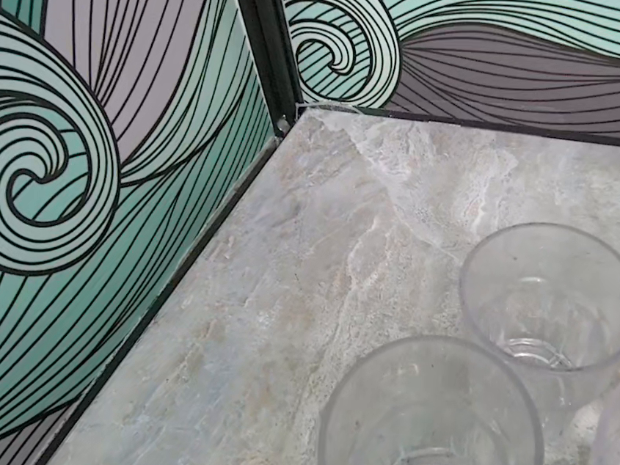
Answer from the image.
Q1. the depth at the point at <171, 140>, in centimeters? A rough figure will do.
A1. 44 cm

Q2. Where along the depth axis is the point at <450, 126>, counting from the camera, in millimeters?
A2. 457 mm

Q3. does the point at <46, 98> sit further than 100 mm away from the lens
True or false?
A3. true

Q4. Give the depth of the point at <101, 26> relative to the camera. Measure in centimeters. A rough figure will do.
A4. 37 cm

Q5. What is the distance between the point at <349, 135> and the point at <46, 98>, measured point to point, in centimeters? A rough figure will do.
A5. 23 cm

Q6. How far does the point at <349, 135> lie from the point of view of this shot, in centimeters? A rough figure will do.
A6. 47 cm

